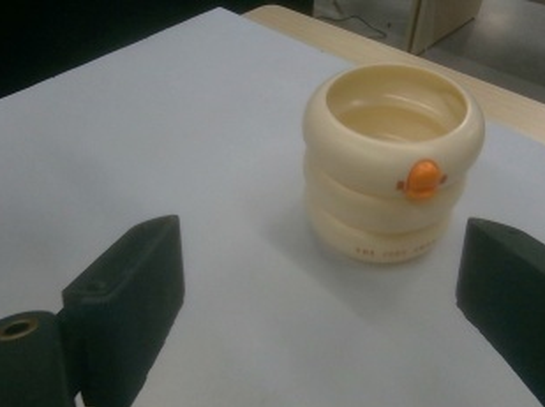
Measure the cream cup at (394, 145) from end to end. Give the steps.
Actual size ~ 12.9 cm
Edge pixels: (394, 64), (394, 261)
Apparent size = 261 - 64 = 197 px
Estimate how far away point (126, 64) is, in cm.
46.3
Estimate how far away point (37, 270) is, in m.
0.27
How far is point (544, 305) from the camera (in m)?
0.07
